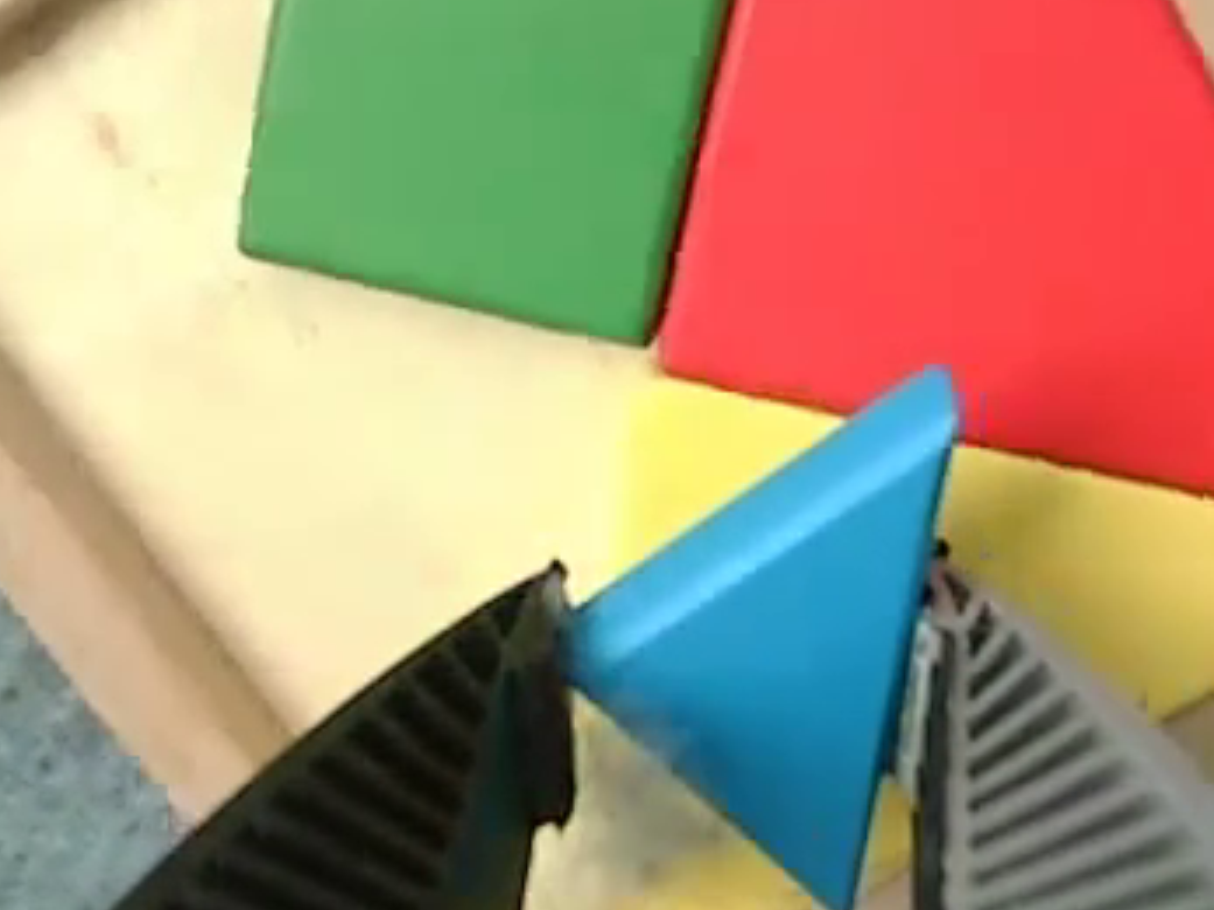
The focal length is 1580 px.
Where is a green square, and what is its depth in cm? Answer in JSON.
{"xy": [495, 22], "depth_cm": 12.2}
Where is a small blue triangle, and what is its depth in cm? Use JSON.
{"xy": [750, 652], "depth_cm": 11.8}
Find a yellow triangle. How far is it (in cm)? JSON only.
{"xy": [1177, 586], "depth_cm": 13.1}
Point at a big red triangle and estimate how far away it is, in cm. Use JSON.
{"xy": [984, 166], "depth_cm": 12.2}
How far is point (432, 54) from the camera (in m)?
0.123
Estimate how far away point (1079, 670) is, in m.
0.110
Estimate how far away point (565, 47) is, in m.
0.122
